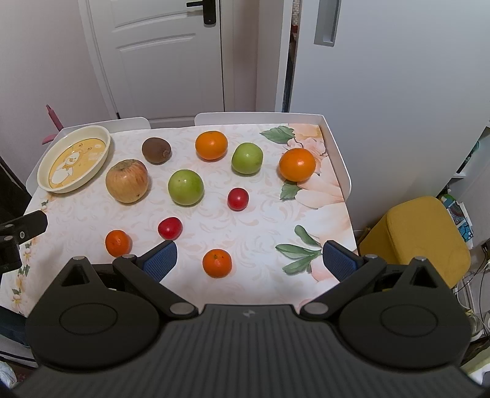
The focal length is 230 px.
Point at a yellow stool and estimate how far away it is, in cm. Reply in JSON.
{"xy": [417, 227], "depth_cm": 68.0}
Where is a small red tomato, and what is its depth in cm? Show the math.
Position in the image: (237, 197)
Edge pixels: (238, 187), (238, 210)
Size in pixels = 210 - 187 = 23 px
Actual size ≈ 3.4 cm
Distance from the camera = focal length × actual size / size in pixels = 230 × 3.4 / 23 = 34.0 cm
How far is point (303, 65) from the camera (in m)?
0.44
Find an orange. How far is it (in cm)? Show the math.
Position in the image: (211, 144)
Edge pixels: (195, 145), (227, 145)
Size in pixels = 227 - 195 = 32 px
Actual size ≈ 5.8 cm
Distance from the camera = focal length × actual size / size in pixels = 230 × 5.8 / 32 = 41.7 cm
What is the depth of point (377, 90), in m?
0.47
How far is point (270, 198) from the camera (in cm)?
36.2
